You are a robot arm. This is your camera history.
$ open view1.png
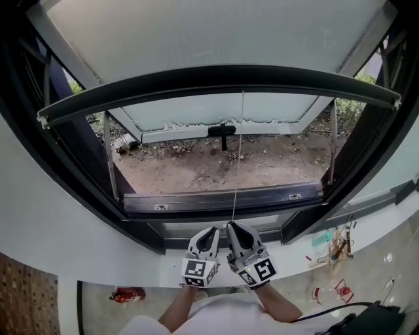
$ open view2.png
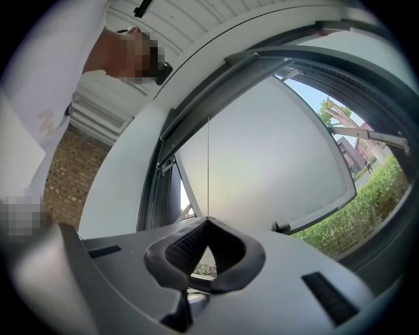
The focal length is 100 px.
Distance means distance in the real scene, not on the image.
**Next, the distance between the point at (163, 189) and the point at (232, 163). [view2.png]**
Approx. 39.4 cm

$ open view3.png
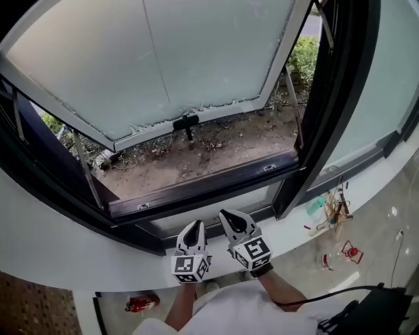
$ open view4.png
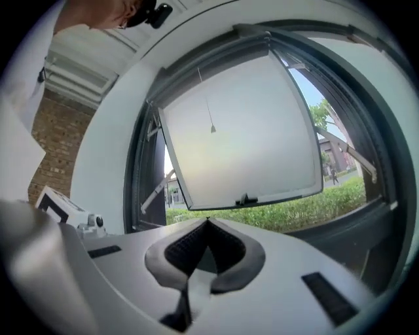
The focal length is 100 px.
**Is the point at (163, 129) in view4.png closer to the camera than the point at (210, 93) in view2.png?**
No

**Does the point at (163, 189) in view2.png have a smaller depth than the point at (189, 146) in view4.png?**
Yes

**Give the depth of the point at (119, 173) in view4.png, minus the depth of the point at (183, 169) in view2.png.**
-29.2 cm

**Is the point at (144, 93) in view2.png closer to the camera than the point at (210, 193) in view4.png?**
No

